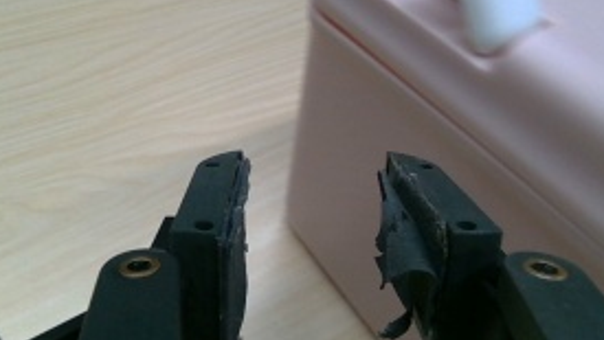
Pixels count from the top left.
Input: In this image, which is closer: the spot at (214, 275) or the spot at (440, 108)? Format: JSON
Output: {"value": "spot at (214, 275)"}
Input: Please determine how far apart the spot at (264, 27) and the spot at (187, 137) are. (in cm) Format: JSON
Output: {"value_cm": 14.8}
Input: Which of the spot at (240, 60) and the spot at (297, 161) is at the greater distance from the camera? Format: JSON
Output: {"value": "spot at (240, 60)"}
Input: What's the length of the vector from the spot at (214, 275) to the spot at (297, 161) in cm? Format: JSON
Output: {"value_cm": 14.8}
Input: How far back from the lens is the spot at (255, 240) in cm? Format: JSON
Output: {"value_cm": 25.1}
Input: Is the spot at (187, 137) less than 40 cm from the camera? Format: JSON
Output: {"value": true}
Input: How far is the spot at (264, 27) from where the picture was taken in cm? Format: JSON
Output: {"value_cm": 39.8}
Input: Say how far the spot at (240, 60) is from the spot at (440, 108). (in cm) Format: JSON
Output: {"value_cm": 24.9}
